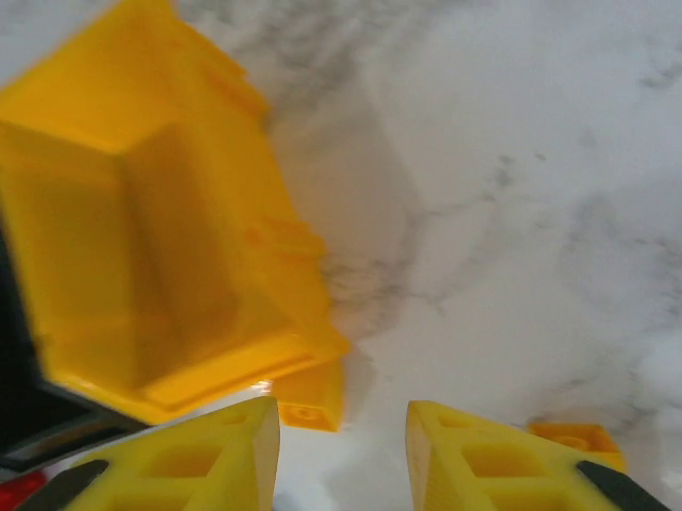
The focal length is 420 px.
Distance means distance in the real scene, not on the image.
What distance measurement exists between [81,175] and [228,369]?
142 mm

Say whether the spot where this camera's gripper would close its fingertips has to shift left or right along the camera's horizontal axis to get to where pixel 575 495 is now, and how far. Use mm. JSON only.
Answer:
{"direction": "right", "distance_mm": 31}

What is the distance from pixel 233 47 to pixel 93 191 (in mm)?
119

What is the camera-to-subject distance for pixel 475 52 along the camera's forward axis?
20.8 centimetres

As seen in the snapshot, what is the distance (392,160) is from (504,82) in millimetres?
65

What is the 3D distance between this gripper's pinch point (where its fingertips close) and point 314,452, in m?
0.156

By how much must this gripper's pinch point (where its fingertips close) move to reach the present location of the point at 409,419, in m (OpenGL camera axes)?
(0.014, 0.001, 0.003)

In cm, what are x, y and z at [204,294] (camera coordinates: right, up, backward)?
(-8.2, -2.1, -25.1)

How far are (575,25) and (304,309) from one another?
182mm

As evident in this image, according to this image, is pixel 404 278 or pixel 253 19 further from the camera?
pixel 253 19

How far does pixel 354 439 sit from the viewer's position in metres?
0.224

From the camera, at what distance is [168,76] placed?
171 millimetres

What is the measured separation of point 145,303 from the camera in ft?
0.791

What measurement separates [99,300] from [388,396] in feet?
0.516

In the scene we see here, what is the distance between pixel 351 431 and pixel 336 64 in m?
0.201

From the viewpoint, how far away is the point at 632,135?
0.611 ft

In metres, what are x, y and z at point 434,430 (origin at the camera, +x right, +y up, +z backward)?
(0.017, -0.031, -0.074)

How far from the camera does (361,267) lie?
22.5 centimetres

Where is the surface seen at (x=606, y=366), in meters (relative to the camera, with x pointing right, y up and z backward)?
(0.120, -0.049, -0.188)

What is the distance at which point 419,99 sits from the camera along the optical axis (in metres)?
0.216

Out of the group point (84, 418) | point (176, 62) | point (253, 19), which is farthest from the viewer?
point (253, 19)

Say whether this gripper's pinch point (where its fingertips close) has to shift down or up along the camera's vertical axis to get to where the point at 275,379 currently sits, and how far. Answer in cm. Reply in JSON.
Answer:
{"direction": "down", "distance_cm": 2.5}

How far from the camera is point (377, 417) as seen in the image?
22.1 centimetres

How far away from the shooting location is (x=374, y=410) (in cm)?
22.1

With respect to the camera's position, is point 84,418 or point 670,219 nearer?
point 670,219

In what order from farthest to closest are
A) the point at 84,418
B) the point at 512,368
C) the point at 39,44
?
1. the point at 39,44
2. the point at 84,418
3. the point at 512,368

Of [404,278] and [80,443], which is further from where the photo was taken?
[80,443]
